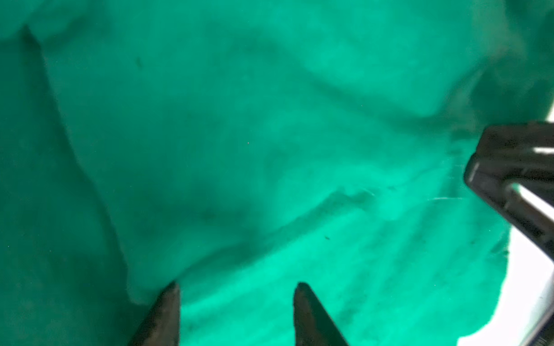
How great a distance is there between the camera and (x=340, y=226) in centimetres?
13.1

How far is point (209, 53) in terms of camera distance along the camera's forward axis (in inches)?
2.96

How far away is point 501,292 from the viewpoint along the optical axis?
10.33 inches

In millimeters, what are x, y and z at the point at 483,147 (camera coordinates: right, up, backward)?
(83, 11, -136)

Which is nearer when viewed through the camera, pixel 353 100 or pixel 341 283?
pixel 353 100

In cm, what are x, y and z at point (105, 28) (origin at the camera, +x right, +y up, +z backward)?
(-3.9, 3.1, -6.1)

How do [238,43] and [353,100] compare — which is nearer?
[238,43]

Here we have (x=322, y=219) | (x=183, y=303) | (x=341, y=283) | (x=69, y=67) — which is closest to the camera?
(x=69, y=67)

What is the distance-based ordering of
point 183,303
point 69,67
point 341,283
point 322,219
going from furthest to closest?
point 341,283, point 322,219, point 183,303, point 69,67

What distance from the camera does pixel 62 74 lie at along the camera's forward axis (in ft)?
0.198

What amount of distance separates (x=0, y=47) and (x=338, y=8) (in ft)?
0.282

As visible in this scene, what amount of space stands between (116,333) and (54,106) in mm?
67

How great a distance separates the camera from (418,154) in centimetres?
13.8

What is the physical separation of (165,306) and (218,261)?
0.025 m

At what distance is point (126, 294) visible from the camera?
0.091m

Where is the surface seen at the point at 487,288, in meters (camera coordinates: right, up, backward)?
(0.134, -0.067, -0.229)

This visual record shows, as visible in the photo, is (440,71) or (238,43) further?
(440,71)

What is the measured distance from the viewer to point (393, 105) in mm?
119

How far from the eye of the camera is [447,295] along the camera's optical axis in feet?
0.659

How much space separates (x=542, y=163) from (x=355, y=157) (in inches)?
2.69

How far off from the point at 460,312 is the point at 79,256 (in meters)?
0.224

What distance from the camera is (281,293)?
0.127 m

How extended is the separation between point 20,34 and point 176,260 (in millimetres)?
71
